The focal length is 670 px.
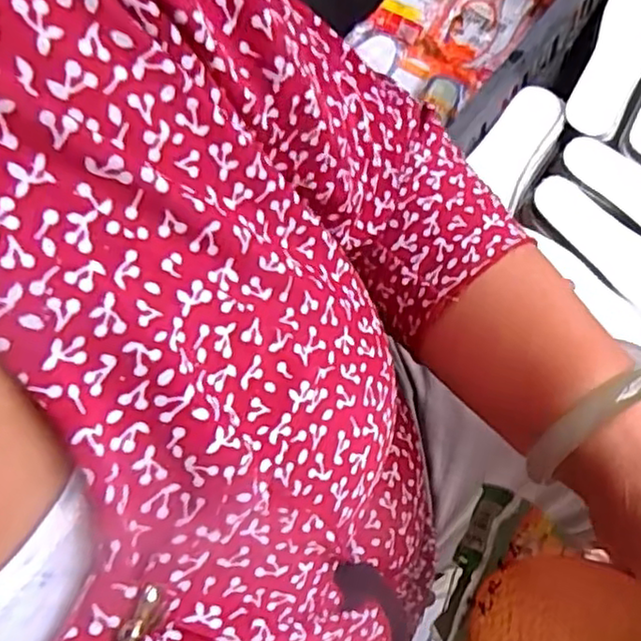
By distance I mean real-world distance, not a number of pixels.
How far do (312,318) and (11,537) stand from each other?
0.12m

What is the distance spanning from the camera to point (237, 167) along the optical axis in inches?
9.12

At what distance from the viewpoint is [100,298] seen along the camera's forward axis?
0.19 m

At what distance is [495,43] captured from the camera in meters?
0.98

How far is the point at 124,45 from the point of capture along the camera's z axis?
7.81 inches

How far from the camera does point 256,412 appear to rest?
231 millimetres

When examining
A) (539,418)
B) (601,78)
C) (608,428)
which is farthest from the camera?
(601,78)

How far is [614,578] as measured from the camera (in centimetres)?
26.6

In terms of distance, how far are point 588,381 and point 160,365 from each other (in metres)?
0.17

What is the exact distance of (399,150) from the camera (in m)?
0.32

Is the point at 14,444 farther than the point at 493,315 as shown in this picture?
No

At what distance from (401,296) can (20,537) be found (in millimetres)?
189

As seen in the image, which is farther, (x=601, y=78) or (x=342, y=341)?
(x=601, y=78)

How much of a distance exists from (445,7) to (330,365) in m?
0.90

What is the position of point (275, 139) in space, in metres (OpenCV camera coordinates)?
(-0.014, -0.065, 0.257)

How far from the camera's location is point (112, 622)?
19.0 cm

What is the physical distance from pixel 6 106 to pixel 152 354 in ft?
0.23

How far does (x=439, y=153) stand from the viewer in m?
0.33

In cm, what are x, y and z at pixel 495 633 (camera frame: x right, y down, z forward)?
(8.2, 14.9, 29.6)

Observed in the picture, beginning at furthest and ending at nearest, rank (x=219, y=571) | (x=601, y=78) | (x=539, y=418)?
1. (x=601, y=78)
2. (x=539, y=418)
3. (x=219, y=571)

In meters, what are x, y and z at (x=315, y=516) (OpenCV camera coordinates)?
(-0.001, 0.074, 0.249)

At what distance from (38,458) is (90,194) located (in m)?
0.07

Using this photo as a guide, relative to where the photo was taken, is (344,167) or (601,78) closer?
(344,167)
